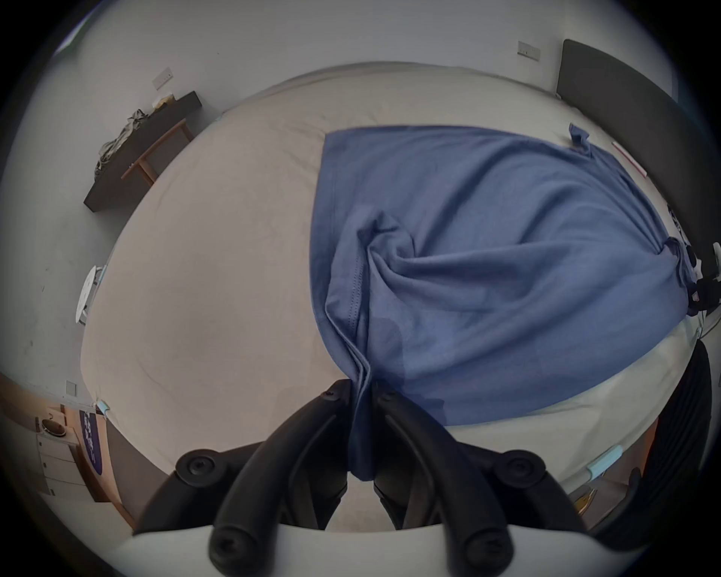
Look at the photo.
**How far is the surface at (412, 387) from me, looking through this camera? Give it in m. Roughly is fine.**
0.12 m.

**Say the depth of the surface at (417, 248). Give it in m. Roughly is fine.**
0.15 m.

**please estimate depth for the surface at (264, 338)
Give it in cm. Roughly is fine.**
14 cm.

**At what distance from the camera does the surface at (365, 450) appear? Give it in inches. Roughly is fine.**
3 in.

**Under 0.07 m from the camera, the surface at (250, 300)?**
No.

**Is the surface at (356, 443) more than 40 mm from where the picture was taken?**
Yes.

